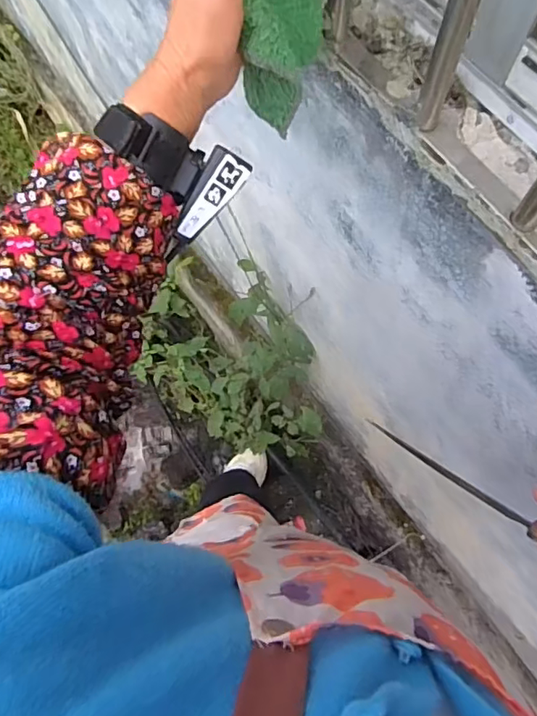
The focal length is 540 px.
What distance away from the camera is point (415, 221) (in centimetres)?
47.5

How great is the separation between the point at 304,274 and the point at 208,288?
0.680 meters

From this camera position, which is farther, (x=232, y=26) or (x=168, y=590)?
(x=232, y=26)

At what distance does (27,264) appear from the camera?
1.009 feet

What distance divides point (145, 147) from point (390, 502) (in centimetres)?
107.0

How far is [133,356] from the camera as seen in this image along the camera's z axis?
36.9cm

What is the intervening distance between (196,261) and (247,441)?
1.613 feet

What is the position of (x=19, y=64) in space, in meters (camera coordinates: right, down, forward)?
(-0.835, -0.991, 1.855)

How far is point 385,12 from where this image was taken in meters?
0.460

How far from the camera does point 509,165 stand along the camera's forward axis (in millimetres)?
410

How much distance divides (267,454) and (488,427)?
85.6 centimetres

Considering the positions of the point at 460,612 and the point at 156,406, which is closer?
the point at 460,612

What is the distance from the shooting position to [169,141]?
33.3cm

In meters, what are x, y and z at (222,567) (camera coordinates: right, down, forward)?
(-0.026, 0.120, 0.326)

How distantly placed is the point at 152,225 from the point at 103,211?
0.031m

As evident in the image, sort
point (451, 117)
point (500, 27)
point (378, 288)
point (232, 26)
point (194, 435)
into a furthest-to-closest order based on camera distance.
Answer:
1. point (194, 435)
2. point (378, 288)
3. point (451, 117)
4. point (500, 27)
5. point (232, 26)

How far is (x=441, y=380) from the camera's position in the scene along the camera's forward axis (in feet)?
2.079

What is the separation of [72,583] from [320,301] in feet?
2.184

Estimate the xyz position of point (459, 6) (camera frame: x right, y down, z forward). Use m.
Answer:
(0.114, -0.210, 0.305)

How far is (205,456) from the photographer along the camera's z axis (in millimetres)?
1637

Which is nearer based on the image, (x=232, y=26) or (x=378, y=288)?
(x=232, y=26)

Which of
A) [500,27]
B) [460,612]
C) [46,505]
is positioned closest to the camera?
[46,505]

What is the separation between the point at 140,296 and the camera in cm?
35.4
